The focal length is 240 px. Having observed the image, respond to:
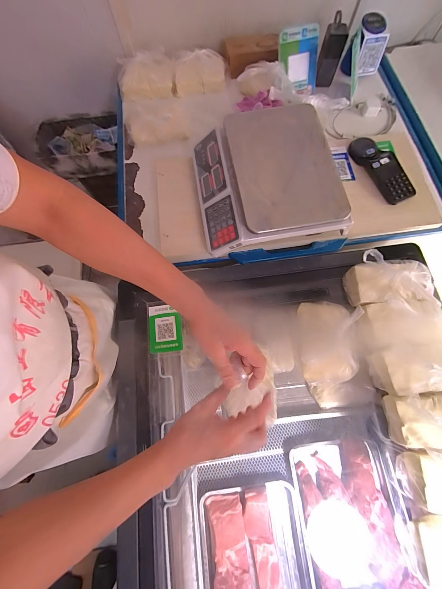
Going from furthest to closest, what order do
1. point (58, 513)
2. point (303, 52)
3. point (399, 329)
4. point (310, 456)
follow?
point (310, 456) > point (303, 52) > point (399, 329) > point (58, 513)

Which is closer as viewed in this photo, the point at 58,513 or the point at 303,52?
the point at 58,513

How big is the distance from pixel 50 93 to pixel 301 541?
5.706 ft

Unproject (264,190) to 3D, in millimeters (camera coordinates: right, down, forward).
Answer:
(98, -233, 543)

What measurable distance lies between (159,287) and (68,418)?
26.7 cm

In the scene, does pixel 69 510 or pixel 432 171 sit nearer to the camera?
pixel 69 510

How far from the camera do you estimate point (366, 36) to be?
71.7cm

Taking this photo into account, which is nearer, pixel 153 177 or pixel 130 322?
pixel 130 322

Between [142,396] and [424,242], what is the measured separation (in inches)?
51.81

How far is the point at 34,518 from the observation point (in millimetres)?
285

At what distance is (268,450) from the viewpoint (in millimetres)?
824

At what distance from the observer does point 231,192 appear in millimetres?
562

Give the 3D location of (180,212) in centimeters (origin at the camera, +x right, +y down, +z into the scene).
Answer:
(-10.5, -21.4, 63.2)

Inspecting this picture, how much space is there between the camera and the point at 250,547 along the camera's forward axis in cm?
71.7

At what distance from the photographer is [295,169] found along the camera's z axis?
55.1 cm

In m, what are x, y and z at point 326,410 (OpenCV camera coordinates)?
(0.309, 0.338, 0.705)

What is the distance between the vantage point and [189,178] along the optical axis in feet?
2.15

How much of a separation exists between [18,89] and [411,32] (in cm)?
145.9

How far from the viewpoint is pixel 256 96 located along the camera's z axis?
73.4 cm

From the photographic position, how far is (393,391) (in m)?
0.51

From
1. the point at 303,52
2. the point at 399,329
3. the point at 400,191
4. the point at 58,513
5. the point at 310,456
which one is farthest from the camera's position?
the point at 310,456

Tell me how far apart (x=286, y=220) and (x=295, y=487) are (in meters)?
0.83

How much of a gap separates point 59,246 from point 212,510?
2.773 feet
